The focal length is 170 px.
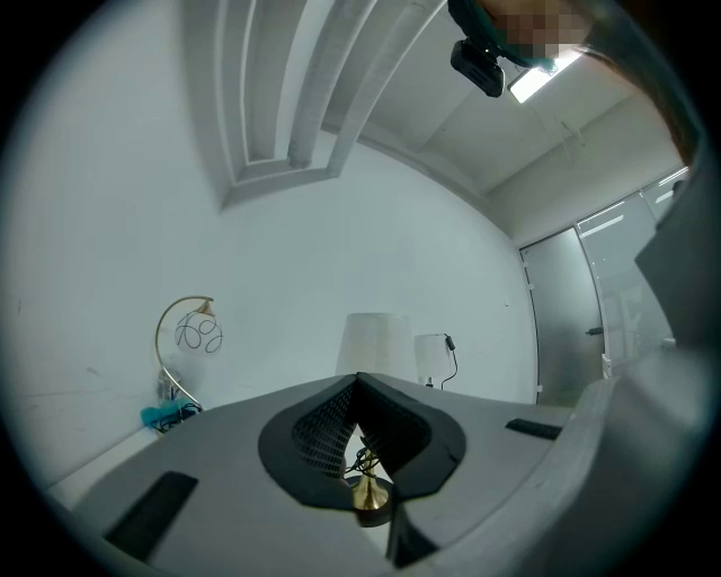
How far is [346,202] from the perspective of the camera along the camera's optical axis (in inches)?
34.88

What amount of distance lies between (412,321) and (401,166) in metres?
1.280

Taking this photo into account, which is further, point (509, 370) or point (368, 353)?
point (509, 370)

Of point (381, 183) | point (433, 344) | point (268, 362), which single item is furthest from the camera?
point (381, 183)

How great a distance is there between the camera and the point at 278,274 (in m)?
0.651

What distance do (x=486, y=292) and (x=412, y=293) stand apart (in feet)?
2.882

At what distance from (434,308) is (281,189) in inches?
41.91

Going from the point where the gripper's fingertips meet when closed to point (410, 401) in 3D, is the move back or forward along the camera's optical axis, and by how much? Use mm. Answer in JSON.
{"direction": "back", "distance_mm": 39}

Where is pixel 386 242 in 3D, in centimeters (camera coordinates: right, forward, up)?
(14.0, 92.8, 26.3)

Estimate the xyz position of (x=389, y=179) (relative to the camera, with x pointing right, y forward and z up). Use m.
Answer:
(0.198, 1.108, 0.805)

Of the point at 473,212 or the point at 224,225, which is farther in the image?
the point at 473,212

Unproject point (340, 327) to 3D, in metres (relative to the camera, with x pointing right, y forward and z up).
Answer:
(-0.090, 0.704, -0.160)

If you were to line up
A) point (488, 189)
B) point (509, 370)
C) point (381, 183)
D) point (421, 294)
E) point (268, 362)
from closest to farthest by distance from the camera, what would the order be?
point (268, 362) → point (421, 294) → point (381, 183) → point (509, 370) → point (488, 189)

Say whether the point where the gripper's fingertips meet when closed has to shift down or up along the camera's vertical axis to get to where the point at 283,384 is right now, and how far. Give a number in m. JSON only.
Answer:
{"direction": "down", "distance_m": 0.302}

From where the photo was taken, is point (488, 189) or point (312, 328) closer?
point (312, 328)

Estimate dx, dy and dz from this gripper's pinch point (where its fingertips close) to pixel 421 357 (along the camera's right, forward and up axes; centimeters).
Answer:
(25.0, 57.2, -24.1)

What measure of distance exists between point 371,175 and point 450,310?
105.2cm

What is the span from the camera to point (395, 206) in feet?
3.438

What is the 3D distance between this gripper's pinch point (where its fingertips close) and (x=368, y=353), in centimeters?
12.1

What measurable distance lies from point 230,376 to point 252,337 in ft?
0.562

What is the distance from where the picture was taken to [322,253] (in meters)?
0.755

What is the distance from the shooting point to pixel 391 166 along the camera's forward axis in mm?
1179

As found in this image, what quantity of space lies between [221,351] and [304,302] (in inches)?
14.57

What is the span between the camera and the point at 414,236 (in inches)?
41.02

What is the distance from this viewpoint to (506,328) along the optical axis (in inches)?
52.85

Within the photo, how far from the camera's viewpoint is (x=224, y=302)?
0.539 meters

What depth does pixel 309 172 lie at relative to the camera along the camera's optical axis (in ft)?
2.754
